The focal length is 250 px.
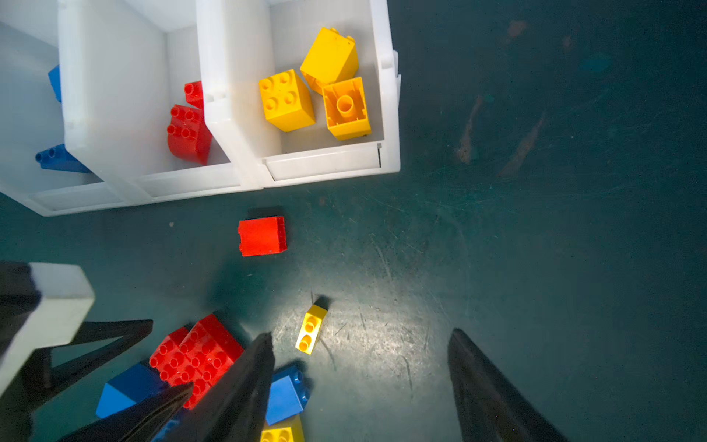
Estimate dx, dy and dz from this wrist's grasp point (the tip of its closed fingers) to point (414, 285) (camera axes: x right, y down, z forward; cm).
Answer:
(5.5, 1.5, 13.0)

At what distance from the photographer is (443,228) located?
22.1 centimetres

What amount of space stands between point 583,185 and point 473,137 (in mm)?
95

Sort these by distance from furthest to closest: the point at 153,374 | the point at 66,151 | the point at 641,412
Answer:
1. the point at 153,374
2. the point at 66,151
3. the point at 641,412

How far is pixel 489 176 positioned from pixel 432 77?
9.7 cm

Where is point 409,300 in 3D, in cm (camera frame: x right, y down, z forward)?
(5.0, 7.9, 22.5)

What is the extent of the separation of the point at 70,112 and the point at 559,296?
0.411m

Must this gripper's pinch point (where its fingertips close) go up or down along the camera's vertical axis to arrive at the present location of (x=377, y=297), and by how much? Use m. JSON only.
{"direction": "down", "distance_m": 0.027}

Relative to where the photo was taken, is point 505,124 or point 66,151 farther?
point 66,151

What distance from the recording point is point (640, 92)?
0.653 ft

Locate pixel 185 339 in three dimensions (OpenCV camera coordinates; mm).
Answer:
(-161, 118, 236)

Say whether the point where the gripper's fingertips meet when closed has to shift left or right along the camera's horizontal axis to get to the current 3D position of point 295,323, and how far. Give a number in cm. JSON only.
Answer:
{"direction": "left", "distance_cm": 5.6}

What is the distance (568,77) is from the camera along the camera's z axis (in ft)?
0.680

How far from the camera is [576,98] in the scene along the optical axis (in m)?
0.206

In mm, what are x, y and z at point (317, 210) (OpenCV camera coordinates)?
(-35, 3, 239)

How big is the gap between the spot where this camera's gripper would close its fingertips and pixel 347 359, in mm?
162

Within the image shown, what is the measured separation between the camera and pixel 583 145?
205mm

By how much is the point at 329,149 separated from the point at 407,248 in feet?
0.353

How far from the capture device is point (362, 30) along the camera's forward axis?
0.232 metres

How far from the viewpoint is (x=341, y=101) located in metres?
0.193

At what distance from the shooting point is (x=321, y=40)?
203 mm

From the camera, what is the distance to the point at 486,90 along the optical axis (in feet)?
0.712

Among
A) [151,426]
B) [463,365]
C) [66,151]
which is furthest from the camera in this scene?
[66,151]

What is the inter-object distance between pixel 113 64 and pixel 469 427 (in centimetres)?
32.5

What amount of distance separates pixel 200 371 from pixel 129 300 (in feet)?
0.385

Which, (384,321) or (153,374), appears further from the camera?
(153,374)
